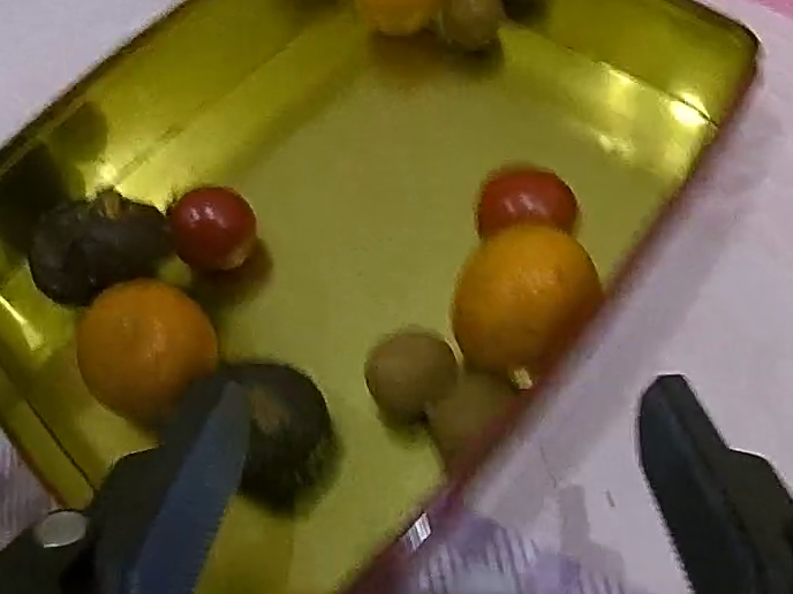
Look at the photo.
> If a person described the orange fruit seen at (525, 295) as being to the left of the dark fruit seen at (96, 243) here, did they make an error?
yes
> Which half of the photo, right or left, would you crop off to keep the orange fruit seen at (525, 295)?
left
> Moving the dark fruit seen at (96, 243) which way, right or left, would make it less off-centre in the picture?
right
